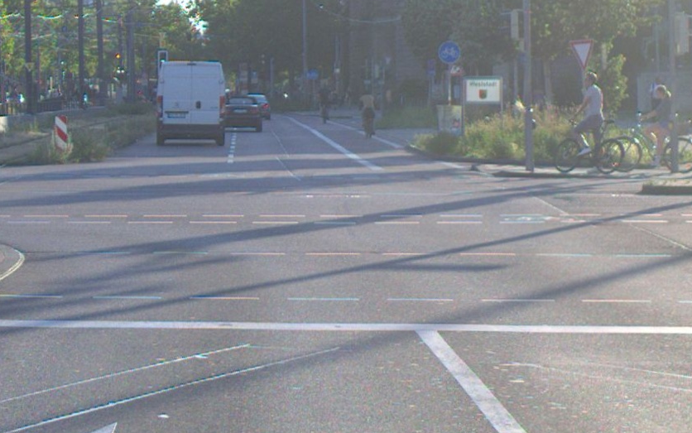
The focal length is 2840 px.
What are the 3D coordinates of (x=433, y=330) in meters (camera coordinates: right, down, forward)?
(0.55, 0.71, 17.85)

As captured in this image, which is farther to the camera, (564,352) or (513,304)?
(513,304)

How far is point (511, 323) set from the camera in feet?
61.4

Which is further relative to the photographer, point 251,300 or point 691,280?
point 691,280

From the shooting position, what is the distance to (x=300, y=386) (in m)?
14.6

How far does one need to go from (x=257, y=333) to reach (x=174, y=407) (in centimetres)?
431

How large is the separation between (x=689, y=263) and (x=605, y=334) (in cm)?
767

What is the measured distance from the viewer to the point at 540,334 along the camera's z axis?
706 inches

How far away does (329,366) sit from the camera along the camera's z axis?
15.6 metres

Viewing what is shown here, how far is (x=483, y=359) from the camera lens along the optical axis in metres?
16.1

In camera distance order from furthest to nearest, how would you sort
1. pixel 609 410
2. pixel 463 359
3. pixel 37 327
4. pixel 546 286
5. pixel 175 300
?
pixel 546 286 > pixel 175 300 > pixel 37 327 > pixel 463 359 > pixel 609 410

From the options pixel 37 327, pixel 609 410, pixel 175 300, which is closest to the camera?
pixel 609 410

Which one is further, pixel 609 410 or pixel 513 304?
pixel 513 304

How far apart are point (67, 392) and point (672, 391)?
3077 mm

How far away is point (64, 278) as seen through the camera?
22.6 m

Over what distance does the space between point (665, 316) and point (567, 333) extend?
1585mm

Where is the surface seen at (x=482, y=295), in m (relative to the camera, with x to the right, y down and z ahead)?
(1.01, 0.58, 21.19)

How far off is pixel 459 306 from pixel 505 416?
6.89 meters

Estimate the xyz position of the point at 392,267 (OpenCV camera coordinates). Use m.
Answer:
(0.40, 0.44, 24.55)

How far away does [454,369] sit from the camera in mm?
15492

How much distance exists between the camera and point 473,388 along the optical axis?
14583 millimetres

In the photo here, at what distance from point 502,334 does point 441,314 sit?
144 centimetres

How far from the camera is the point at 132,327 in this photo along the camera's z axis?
18000 mm
